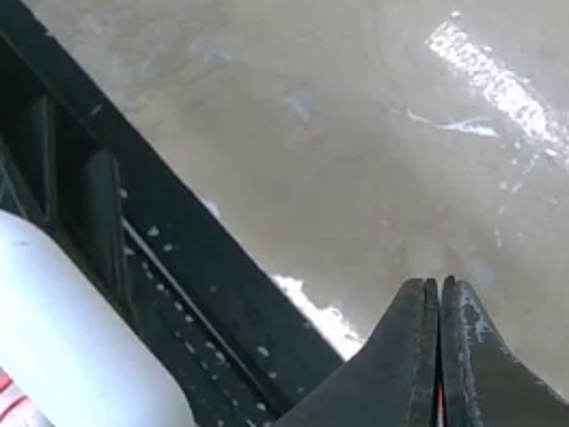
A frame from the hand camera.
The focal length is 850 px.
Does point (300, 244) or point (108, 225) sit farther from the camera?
point (300, 244)
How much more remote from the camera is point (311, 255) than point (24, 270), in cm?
26.7 cm
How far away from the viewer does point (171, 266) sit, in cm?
43.9 cm
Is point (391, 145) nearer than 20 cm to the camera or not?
no
